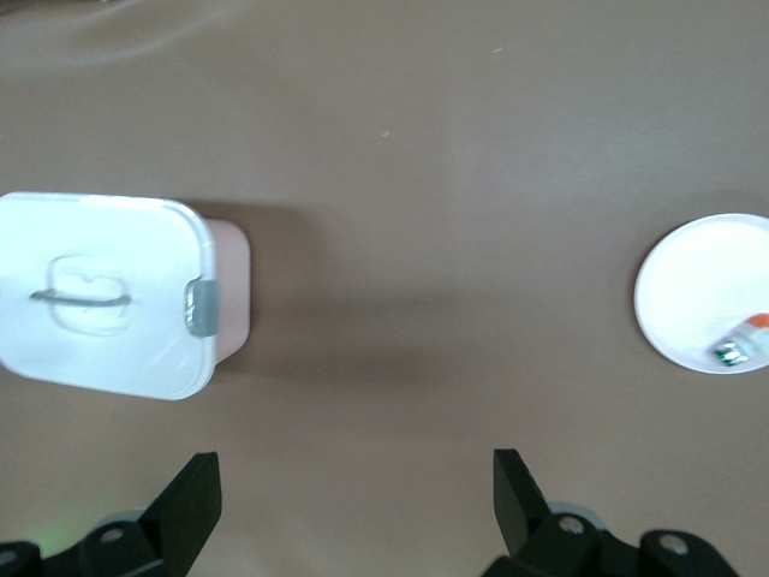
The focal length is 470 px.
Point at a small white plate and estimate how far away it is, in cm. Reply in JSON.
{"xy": [703, 279], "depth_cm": 53.9}
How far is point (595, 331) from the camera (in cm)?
58.0
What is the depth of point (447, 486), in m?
0.655
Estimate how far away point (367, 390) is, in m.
0.664
